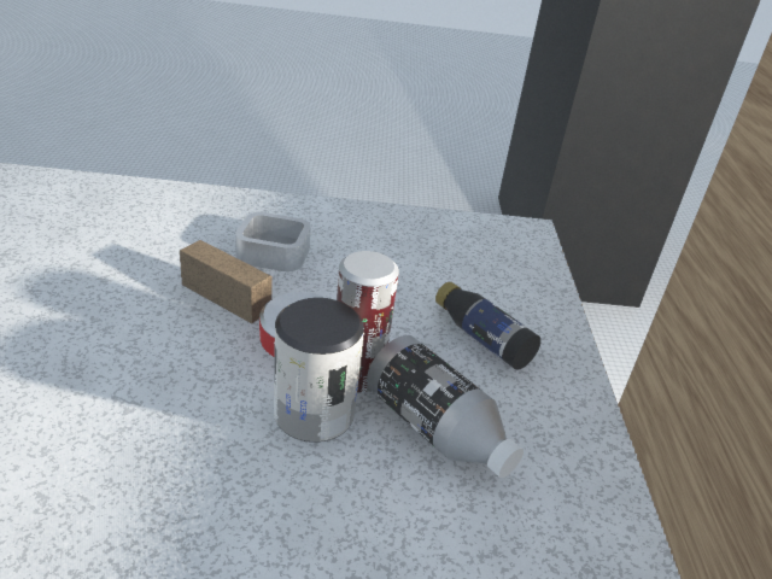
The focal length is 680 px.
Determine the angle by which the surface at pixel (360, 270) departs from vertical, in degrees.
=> 88°
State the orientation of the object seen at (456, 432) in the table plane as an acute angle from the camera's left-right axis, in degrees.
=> 49°
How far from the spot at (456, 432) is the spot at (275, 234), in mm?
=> 407 mm
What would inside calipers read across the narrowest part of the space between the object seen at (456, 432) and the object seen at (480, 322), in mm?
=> 83 mm
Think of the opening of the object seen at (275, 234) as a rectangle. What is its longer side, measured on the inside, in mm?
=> 65 mm
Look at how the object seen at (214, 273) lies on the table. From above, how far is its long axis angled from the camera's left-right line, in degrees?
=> 34°
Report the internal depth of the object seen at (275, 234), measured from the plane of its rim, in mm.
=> 25 mm
